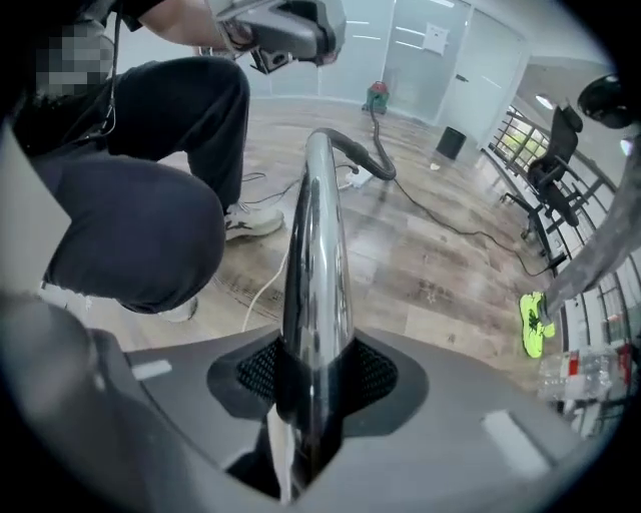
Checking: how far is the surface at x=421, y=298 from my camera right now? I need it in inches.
Roughly 16.3 in from the viewpoint.

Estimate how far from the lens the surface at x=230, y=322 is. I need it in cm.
About 36.5 cm from the camera.

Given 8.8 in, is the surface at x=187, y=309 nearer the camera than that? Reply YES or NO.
NO

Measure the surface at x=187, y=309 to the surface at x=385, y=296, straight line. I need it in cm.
Around 60.9 cm, point to point.

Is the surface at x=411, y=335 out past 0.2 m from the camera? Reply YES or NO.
YES

